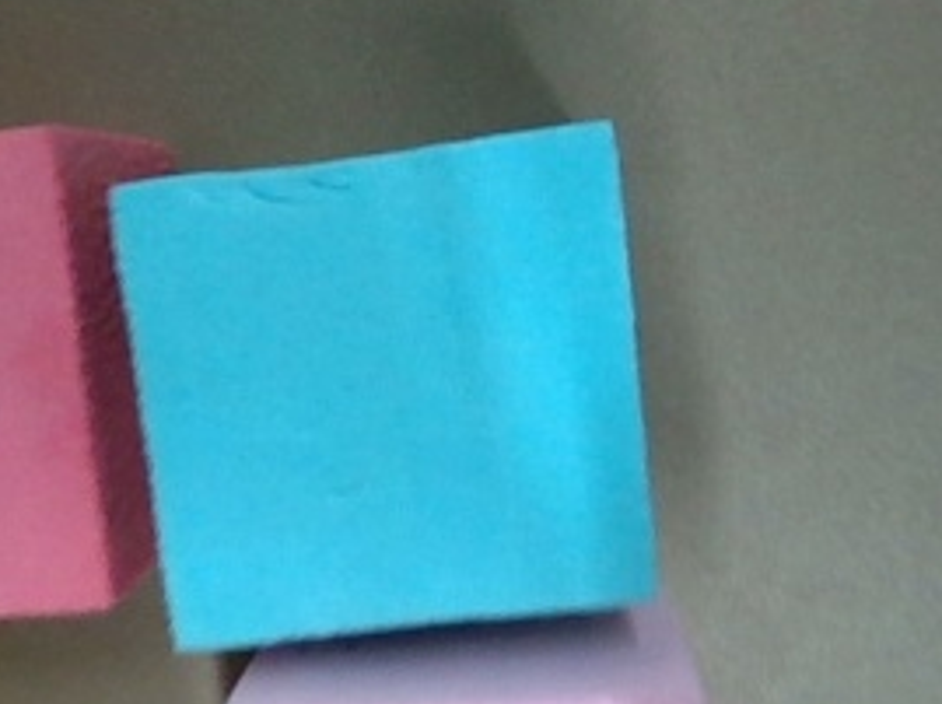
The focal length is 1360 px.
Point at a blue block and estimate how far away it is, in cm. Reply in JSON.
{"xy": [386, 362], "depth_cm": 16.1}
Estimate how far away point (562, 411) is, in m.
0.161
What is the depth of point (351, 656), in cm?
17.3
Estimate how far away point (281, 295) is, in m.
0.161
